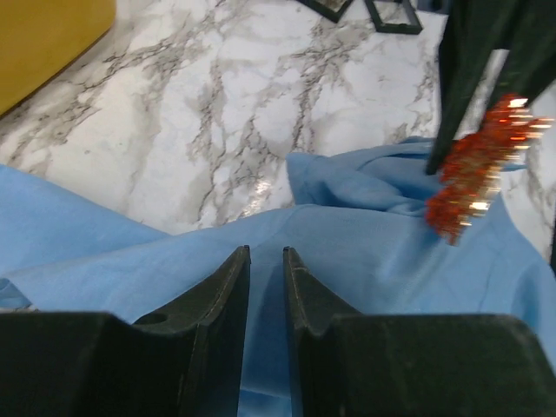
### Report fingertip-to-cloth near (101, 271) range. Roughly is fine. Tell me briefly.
roughly 82 mm

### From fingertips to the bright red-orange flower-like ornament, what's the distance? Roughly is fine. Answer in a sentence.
The gap is 86 mm.

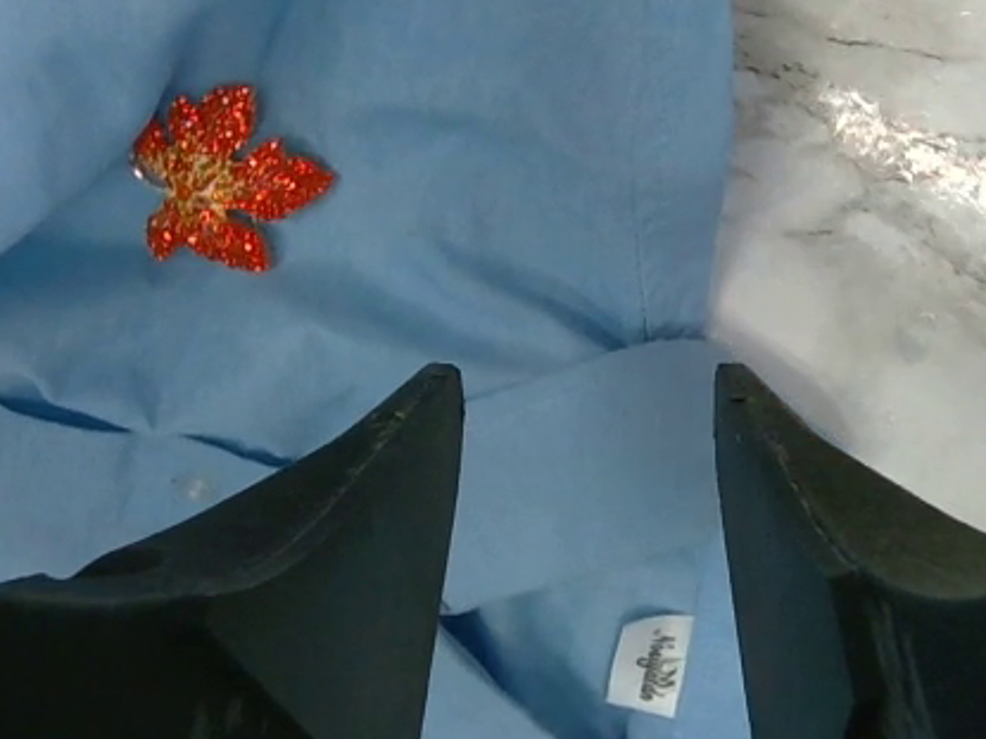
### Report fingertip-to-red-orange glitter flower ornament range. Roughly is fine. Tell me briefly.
roughly 131 mm

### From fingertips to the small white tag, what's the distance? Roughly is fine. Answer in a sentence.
The gap is 135 mm.

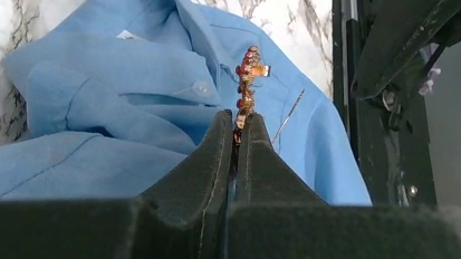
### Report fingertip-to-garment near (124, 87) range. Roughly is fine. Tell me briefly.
roughly 82 mm

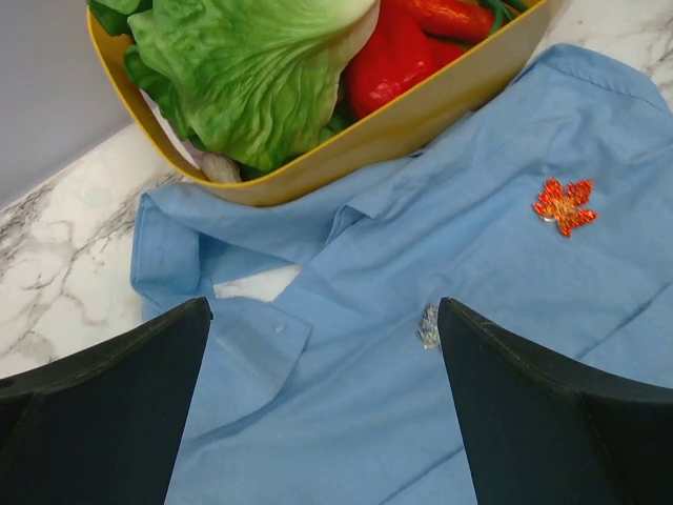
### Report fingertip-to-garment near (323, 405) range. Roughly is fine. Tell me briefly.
roughly 161 mm

